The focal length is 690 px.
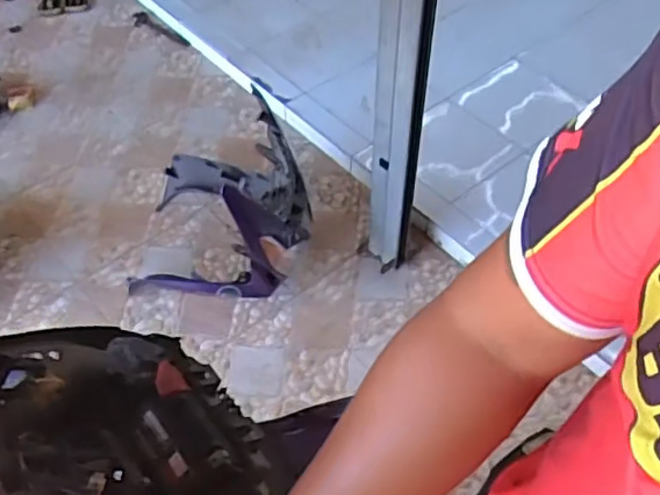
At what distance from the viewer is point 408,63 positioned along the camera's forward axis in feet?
4.182

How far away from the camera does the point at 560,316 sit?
350mm

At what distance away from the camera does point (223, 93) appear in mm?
2184

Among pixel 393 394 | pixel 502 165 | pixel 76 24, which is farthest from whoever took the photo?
pixel 76 24

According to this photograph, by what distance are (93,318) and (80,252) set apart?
0.728 ft

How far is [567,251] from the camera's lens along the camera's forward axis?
0.330 metres

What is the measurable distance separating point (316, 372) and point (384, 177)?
1.516 feet

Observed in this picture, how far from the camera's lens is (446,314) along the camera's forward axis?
1.351 feet

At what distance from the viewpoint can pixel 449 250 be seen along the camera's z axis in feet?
5.895

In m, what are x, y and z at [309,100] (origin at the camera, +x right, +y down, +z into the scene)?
(-0.062, -0.443, 2.078)

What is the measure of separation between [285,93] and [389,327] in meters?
0.843

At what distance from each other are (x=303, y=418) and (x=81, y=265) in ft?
3.482

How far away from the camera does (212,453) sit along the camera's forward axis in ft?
2.047

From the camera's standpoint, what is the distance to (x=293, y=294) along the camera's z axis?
169.8cm

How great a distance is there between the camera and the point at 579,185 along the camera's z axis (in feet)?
1.057

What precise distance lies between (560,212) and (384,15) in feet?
2.997

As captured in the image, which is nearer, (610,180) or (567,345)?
(610,180)

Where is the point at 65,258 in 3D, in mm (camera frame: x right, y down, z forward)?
(-694, 29, 1779)

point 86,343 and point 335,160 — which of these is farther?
point 335,160

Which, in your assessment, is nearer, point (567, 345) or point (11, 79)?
point (567, 345)

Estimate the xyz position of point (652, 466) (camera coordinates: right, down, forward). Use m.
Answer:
(0.131, 0.089, 0.287)

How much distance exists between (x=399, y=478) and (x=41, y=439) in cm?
31.7

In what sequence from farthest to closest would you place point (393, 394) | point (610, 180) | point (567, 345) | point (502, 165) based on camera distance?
point (502, 165), point (393, 394), point (567, 345), point (610, 180)
